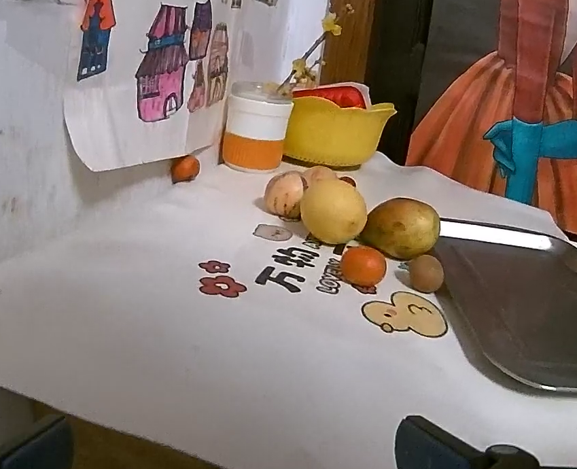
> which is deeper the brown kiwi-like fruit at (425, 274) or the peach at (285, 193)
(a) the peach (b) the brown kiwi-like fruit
a
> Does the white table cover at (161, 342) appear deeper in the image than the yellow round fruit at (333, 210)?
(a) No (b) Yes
a
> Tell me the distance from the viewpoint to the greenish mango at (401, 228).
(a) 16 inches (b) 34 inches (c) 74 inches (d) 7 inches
a
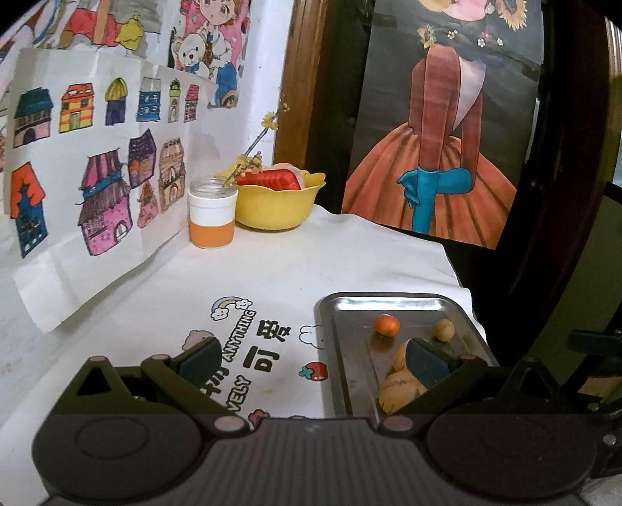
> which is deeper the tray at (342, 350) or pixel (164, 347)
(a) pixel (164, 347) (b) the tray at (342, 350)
b
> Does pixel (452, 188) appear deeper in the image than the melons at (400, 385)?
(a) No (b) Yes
b
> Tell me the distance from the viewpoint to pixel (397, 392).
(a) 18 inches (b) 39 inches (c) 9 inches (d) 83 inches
c
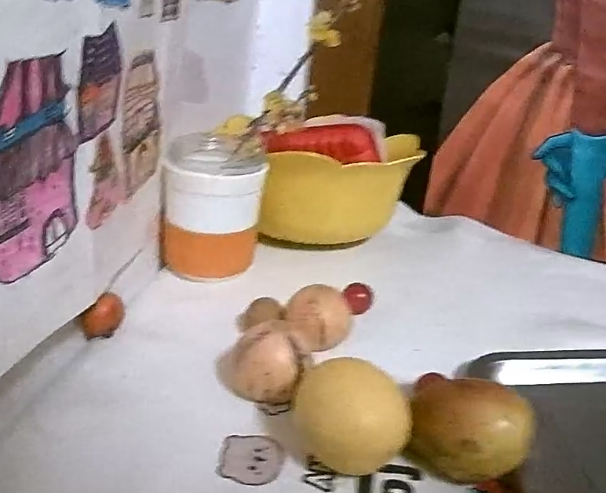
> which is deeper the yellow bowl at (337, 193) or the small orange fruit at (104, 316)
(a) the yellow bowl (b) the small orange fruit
a
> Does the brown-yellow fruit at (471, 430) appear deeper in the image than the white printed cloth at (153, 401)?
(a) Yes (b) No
b
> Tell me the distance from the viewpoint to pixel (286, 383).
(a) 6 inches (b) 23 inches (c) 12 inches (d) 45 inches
c
